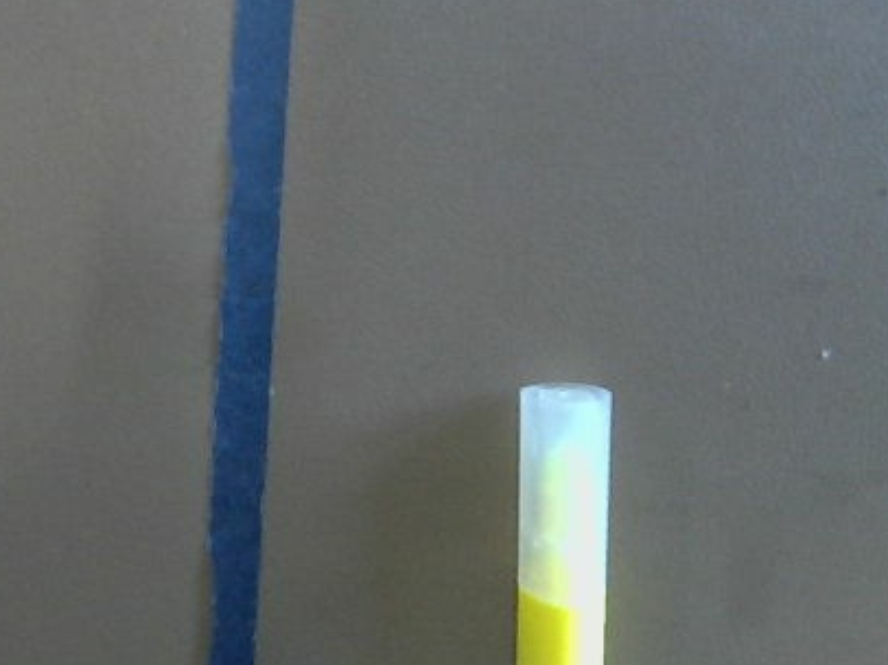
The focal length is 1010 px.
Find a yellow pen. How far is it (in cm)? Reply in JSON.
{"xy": [565, 418], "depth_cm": 17.6}
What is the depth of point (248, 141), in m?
0.176
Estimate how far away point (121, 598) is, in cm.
19.0
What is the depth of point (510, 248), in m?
0.178
